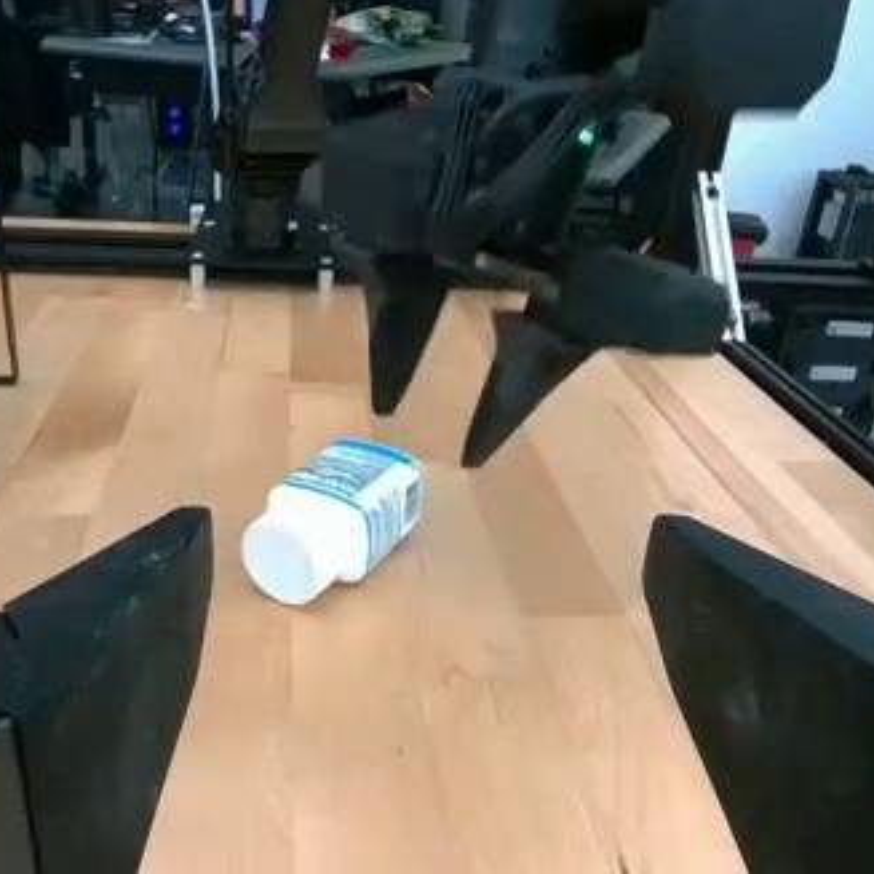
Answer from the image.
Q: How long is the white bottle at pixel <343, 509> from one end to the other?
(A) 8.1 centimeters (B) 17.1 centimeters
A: A
